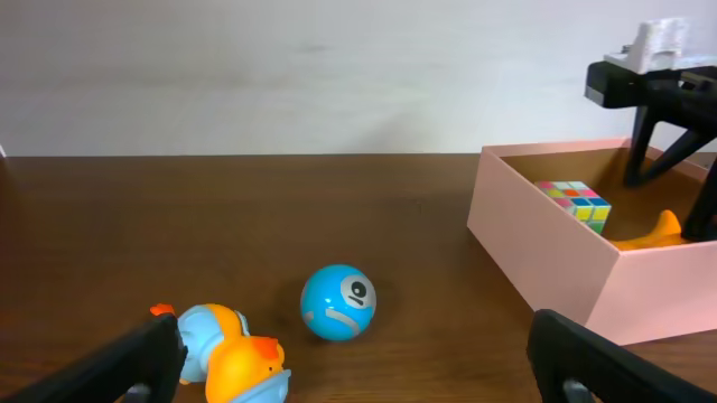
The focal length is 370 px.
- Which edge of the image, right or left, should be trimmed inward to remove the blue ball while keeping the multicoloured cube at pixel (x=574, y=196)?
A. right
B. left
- B.
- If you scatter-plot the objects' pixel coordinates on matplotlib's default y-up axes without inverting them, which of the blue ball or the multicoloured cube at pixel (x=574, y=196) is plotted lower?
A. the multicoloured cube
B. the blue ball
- A.
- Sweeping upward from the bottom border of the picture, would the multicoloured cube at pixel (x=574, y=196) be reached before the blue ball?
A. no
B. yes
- A.
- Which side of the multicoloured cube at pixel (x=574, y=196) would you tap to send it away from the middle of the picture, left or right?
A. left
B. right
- A.
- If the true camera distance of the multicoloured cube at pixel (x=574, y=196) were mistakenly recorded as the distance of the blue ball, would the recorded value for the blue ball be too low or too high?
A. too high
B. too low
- A.
